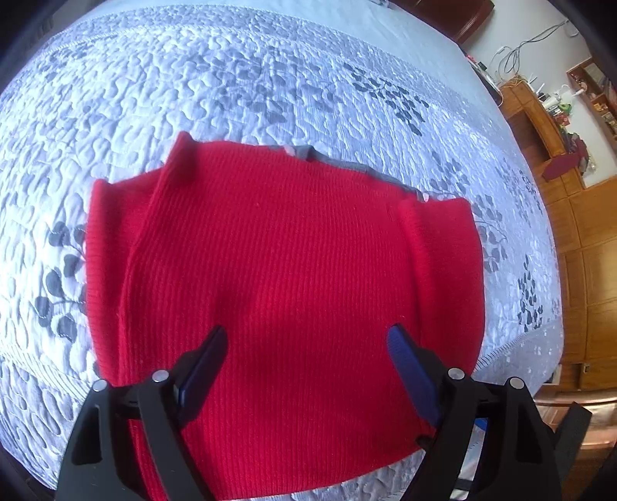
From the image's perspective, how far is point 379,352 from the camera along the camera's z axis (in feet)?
0.552

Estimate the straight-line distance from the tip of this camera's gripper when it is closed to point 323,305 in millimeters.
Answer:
33

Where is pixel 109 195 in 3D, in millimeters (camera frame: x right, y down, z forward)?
(-142, -48, 120)

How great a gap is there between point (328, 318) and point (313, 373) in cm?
4.0

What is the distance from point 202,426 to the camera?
113 mm

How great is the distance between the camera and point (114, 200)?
122 millimetres

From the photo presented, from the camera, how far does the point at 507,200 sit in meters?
0.356

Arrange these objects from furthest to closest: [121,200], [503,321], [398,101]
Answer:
[398,101] → [503,321] → [121,200]

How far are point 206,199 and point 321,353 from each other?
0.134 metres

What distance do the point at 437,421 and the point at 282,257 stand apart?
0.135 meters

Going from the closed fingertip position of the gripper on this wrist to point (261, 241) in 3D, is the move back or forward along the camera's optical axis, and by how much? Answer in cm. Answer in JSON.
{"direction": "forward", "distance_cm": 3.2}

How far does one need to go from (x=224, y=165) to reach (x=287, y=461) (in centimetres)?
22.9

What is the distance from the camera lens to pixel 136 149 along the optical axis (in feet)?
0.495

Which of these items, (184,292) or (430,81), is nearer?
(184,292)

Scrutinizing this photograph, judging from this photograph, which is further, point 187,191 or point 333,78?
point 333,78

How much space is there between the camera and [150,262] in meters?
0.119

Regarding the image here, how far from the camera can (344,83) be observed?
283 millimetres

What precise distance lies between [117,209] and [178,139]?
75mm

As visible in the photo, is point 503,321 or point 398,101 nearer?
point 503,321

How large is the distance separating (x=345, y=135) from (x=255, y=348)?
0.243m

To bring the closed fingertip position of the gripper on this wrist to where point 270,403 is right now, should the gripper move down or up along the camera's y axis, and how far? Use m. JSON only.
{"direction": "down", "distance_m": 0.056}

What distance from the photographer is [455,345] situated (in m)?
0.184

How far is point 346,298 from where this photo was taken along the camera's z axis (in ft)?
0.557

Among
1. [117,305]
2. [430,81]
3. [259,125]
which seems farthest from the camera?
[430,81]

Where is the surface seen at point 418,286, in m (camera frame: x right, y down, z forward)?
(0.102, 0.022, 0.200)

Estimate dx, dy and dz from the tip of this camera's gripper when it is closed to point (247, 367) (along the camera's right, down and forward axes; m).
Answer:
(-0.037, 0.030, 0.002)

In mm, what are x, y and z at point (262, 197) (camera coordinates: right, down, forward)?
(-35, -50, 175)
